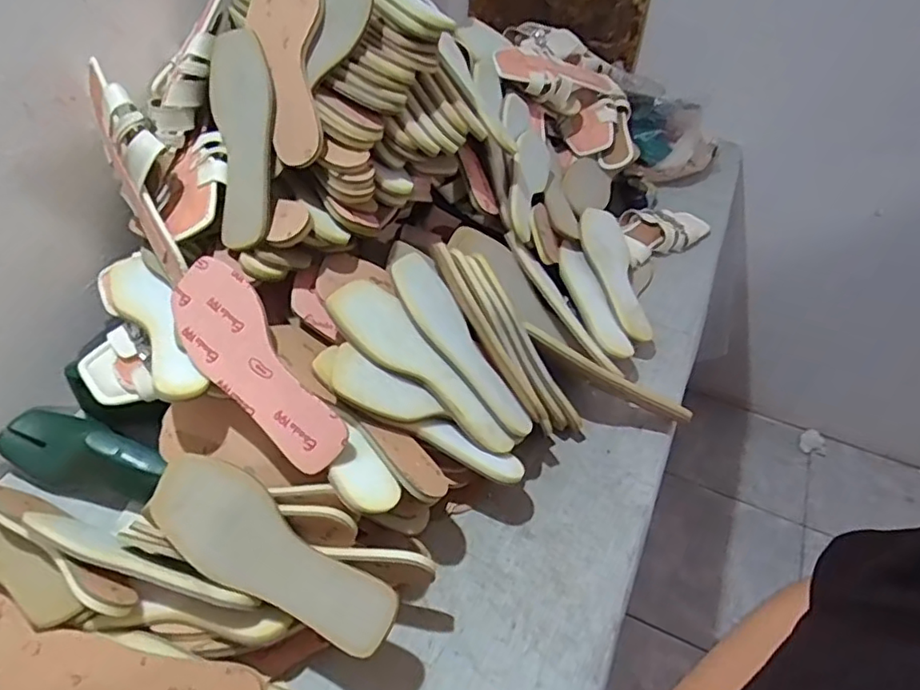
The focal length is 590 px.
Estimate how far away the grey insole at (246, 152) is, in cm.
62.0
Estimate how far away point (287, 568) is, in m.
0.507
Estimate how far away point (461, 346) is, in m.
0.653
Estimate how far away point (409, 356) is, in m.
0.625
